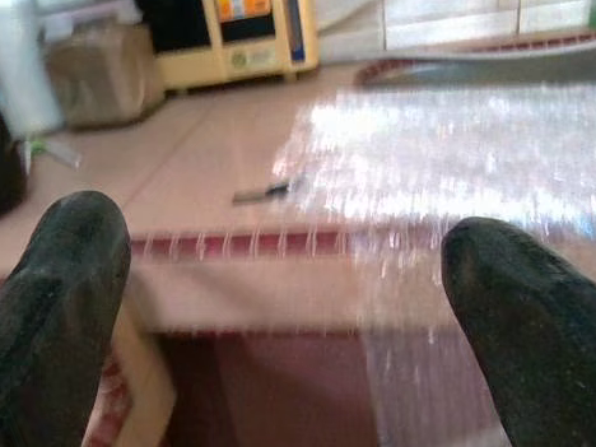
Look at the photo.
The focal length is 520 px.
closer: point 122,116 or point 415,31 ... point 122,116
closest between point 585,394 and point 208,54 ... point 585,394
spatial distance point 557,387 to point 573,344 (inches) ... 0.3
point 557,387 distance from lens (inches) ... 2.8
